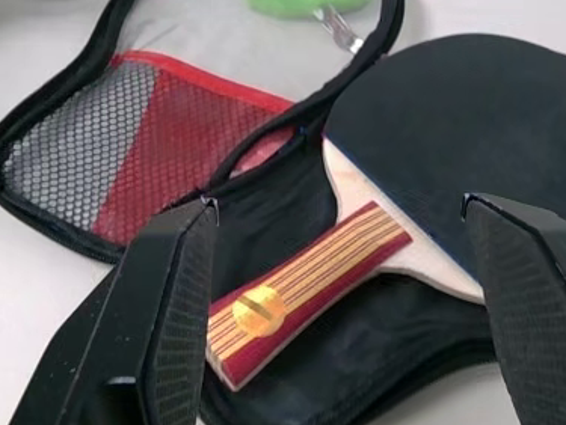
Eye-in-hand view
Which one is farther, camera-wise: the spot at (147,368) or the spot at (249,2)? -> the spot at (249,2)
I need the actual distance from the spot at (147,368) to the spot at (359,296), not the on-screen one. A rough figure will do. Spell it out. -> one hundred ninety-one millimetres
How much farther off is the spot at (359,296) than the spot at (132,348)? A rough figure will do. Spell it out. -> one hundred eighty-four millimetres
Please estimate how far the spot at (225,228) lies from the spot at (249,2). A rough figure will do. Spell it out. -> one hundred seventy-one millimetres
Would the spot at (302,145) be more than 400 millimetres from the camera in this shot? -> no
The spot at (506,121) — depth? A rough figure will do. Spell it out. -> three hundred millimetres
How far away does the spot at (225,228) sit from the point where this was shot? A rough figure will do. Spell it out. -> two hundred sixty-five millimetres
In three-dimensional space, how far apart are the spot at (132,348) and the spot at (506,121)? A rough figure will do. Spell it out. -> two hundred seventy-five millimetres
